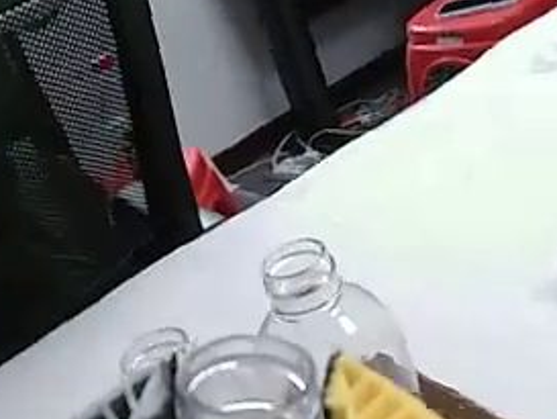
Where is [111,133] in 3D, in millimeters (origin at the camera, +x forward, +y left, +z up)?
(649, 118, 53)

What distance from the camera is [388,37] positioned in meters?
2.25

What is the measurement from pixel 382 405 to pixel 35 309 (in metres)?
0.58

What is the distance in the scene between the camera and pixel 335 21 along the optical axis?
7.157ft

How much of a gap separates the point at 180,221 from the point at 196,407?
57.5cm

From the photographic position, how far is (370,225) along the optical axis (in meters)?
0.48

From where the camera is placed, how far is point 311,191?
0.53 meters

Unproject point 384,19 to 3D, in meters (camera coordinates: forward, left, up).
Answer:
(2.234, -0.254, 0.455)

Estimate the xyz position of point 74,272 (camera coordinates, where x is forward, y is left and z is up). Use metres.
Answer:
(0.675, 0.150, -0.046)

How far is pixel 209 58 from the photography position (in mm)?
2216

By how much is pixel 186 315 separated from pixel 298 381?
1.108 feet

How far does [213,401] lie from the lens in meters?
0.13

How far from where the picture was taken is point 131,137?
2.152ft

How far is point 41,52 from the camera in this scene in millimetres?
598

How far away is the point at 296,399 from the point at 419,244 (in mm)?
331

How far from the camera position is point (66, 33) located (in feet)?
1.97
